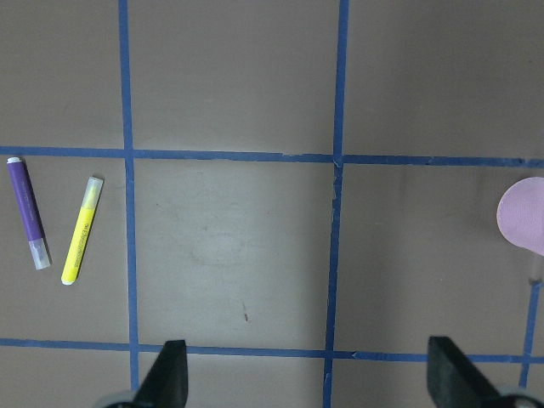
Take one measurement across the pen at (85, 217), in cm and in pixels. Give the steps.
Real span ~ 13.4 cm
Opposite edges: (67, 284), (96, 178)
Span in pixels = sqrt((96 - 67)**2 + (284 - 178)**2) = 110 px
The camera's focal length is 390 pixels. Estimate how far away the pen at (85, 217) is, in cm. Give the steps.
Depth = focal length * real span / span in pixels = 390 * 13.4 / 110 = 47.5 cm
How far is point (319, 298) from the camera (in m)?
0.476
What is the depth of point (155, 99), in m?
0.444
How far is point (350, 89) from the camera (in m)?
0.438
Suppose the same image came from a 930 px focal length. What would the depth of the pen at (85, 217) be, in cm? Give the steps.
Depth = focal length * real span / span in pixels = 930 * 13.4 / 110 = 113.3 cm
